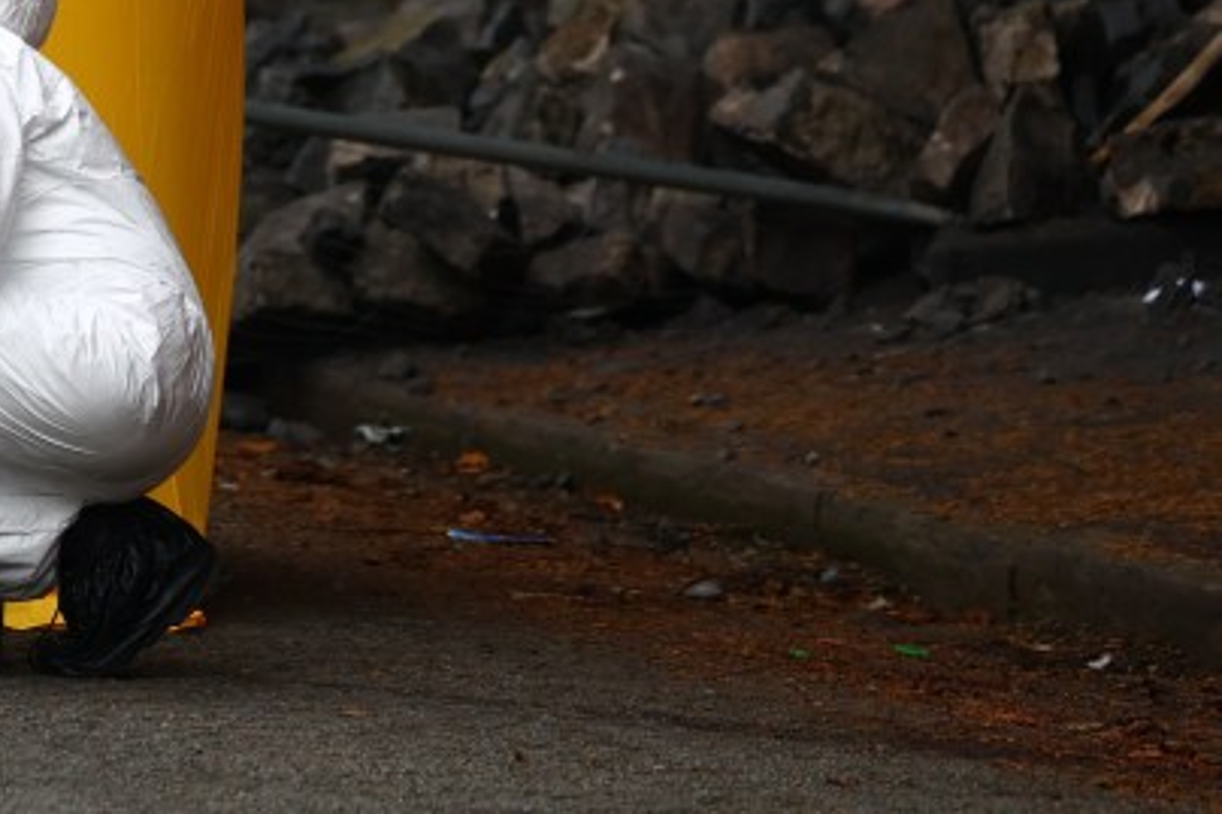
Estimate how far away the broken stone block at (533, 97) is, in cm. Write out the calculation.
Endpoints: (467, 118), (584, 118)
True span: about 26.6 cm
Span in the image = 584 - 467 = 117 px
Focal length: about 9320 px
Depth = focal length * true span / span in the image = 9320 * 26.6 / 117 = 2118.9 cm
